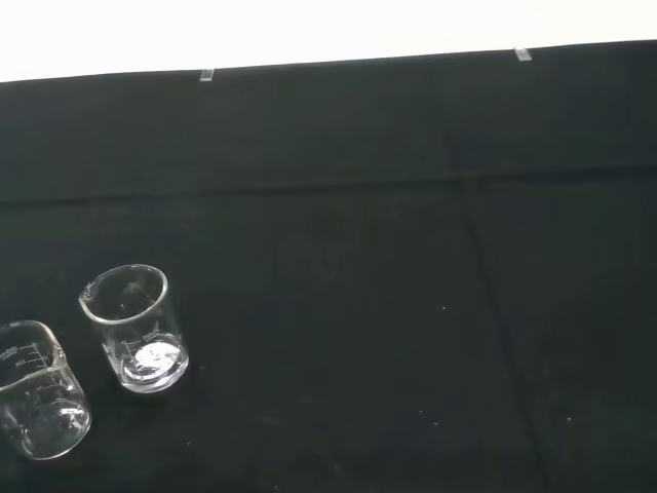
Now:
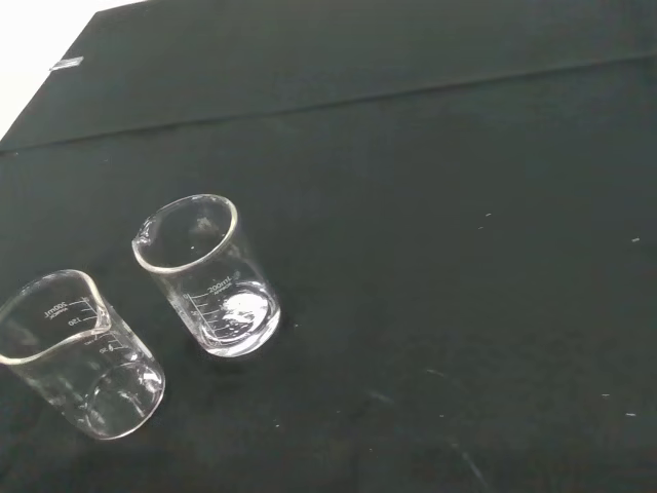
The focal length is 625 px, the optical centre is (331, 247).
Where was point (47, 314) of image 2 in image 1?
[1, 356]
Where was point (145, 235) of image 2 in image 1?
[87, 294]
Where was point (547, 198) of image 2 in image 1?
[388, 278]
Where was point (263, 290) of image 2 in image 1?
[175, 340]
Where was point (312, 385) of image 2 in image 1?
[215, 413]
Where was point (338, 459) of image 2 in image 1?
[236, 466]
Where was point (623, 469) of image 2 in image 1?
[430, 462]
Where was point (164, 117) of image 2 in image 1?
[76, 191]
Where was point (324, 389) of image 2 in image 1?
[225, 416]
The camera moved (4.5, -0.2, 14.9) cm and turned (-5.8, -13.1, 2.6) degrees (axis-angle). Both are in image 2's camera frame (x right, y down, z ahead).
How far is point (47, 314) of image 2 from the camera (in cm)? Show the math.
Same point in image 1: (1, 356)
Lens distortion: small
With the camera's turn undone = (1, 356) rotated by (5.8, 13.1, -2.6) degrees = (173, 295)
Parallax in x = 173 − 47 = 126 px
Pixels from centre = 173 − 331 = -158 px
Depth = (focal length × move right − pixels from centre × move ahead) ÷ parallax = (625 × 4.5 − (-158) × 14.9) ÷ 126 = (2812.5 − (-2354.2)) ÷ 126 = 5166.7 ÷ 126 = 41.0 cm
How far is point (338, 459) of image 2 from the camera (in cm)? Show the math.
Same point in image 1: (236, 466)
Lens distortion: small
With the camera's turn undone = (236, 466) rotated by (5.8, 13.1, -2.6) degrees = (389, 396)
Parallax in y = 396 − 459 = -63 px
Pixels from centre = 396 − 247 = 149 px
Depth = (focal length × move down − pixels from centre × move ahead) ÷ parallax = (625 × (-0.2) − 149 × 14.9) ÷ (-63) = (-125 − 2220.1) ÷ (-63) = -2345.1 ÷ (-63) = 37.2 cm
